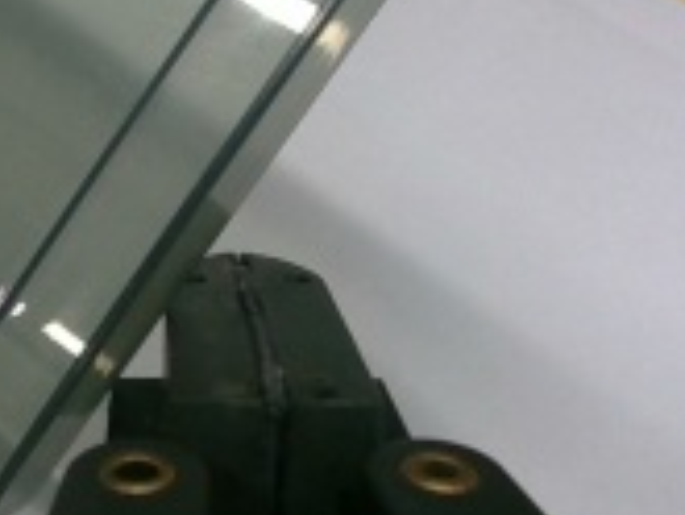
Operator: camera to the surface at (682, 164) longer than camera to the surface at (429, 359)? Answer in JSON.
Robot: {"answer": true}
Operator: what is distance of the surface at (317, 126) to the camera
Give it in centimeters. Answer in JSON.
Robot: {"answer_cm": 15.7}
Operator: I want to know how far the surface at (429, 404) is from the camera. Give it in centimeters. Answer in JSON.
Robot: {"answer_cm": 13.6}
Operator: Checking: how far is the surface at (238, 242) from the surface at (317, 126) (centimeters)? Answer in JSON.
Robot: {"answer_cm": 2.8}
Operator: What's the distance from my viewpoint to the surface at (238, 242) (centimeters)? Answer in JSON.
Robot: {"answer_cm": 14.2}
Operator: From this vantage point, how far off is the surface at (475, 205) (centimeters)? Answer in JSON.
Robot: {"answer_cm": 15.6}
